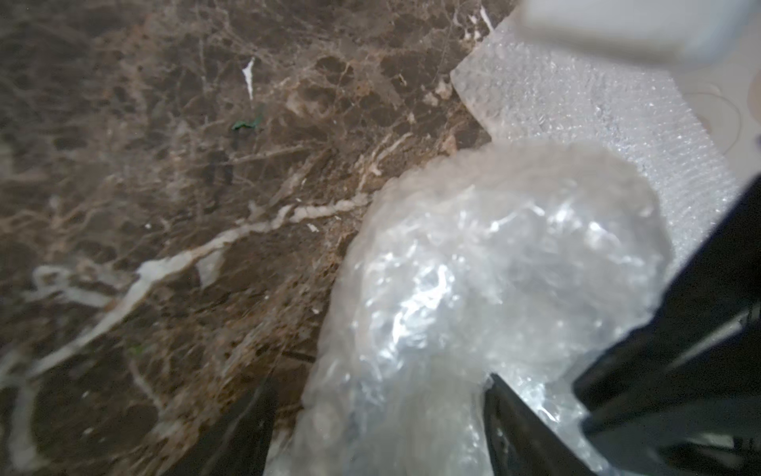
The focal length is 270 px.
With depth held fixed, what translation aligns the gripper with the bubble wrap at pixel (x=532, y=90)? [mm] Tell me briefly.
115 mm right and 90 mm up, then it's aligned.

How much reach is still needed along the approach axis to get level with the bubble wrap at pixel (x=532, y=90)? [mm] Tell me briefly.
About 157 mm, forward only.

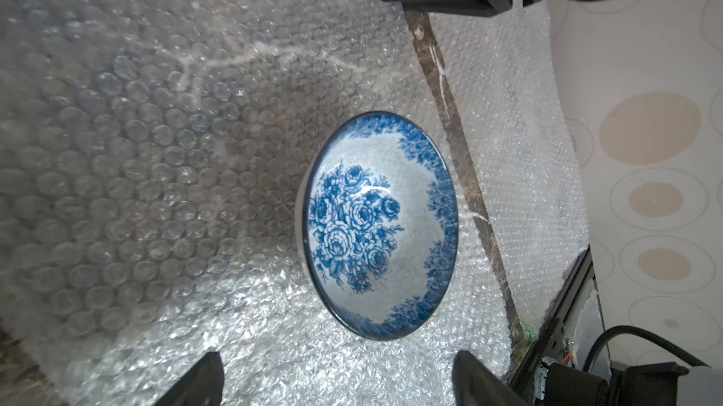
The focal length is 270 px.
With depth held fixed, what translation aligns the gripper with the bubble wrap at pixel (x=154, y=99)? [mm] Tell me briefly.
92 mm left and 76 mm up, then it's aligned.

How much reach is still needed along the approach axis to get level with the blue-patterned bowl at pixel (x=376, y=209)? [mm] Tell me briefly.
About 116 mm, forward only.

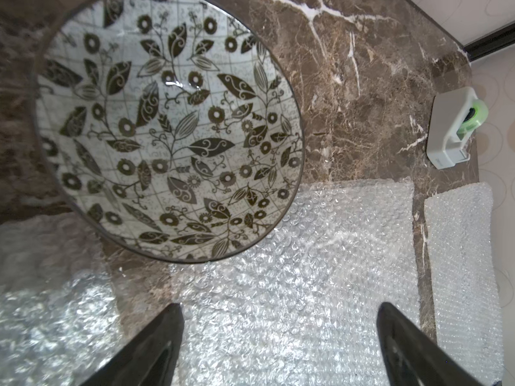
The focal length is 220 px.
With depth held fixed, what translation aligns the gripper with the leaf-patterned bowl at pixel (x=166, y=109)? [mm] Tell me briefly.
65 mm left and 72 mm up, then it's aligned.

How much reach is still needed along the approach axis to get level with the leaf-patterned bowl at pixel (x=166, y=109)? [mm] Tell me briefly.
About 70 mm, forward only.

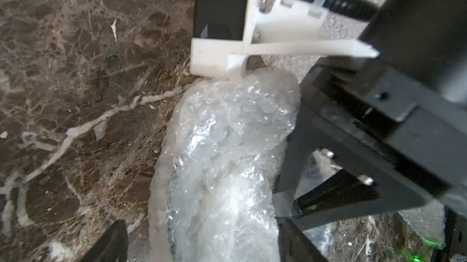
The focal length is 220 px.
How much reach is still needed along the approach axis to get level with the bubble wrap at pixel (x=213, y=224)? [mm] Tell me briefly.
About 20 mm, forward only.

